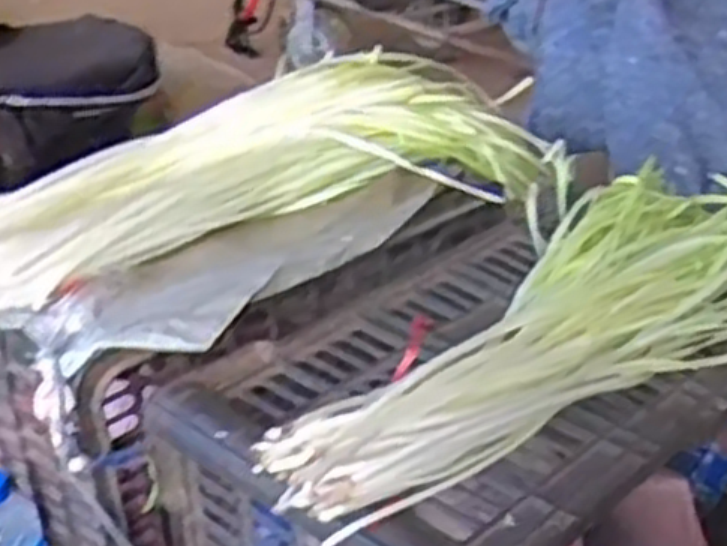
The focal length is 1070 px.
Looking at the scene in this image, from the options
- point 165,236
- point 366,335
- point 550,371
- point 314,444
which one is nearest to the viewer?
point 314,444

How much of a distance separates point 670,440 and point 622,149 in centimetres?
70.5

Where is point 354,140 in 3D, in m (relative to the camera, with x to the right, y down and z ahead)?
(-0.007, -0.115, 0.957)

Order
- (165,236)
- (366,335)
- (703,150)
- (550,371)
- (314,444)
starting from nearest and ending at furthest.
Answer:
(314,444), (550,371), (366,335), (165,236), (703,150)

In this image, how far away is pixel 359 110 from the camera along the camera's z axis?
989 mm

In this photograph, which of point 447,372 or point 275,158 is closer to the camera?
point 447,372

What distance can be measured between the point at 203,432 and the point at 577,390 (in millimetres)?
245

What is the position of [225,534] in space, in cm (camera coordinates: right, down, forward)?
(-9.4, 17.9, 73.5)

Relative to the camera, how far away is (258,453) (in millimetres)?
641

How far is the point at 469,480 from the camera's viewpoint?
648mm

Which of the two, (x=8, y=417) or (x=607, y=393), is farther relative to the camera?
(x=8, y=417)

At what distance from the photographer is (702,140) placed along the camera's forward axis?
4.020 ft

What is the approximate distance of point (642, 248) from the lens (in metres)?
0.845

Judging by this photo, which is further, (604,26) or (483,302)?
(604,26)

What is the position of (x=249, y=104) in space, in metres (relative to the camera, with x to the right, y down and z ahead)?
(-0.099, -0.147, 0.975)

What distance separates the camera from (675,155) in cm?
121.3

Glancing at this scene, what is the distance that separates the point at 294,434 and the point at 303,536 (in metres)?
0.068

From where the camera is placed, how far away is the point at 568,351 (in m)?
0.725

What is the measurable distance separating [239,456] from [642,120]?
782mm

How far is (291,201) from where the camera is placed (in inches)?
36.91

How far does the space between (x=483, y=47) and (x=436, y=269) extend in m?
0.807

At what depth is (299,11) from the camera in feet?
5.993

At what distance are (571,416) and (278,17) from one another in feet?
4.397
